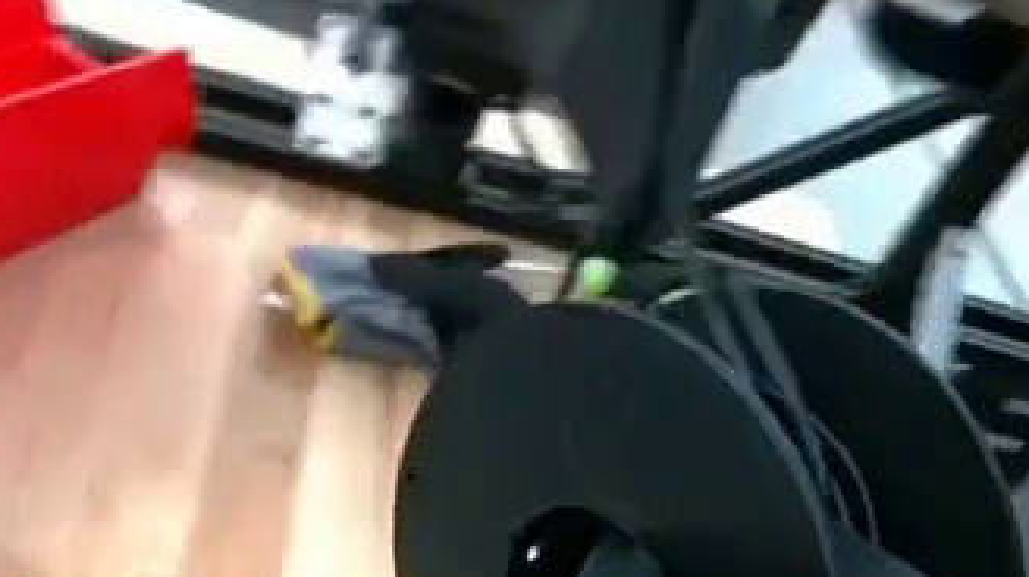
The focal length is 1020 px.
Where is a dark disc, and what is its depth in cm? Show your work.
Pixel: (879, 396)
Endpoints: (858, 468), (965, 409)
Size in the image = sqrt((965 - 858)^2 + (468 - 409)^2) = 122 px
Actual size: about 1.5 cm
Distance = focal length * actual size / size in the image = 1020 * 1.5 / 122 = 12.5 cm
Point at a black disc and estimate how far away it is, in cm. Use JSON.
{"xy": [588, 418], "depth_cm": 10.4}
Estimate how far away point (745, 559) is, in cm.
9.2
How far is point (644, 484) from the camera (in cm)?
9.9
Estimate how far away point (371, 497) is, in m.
0.506
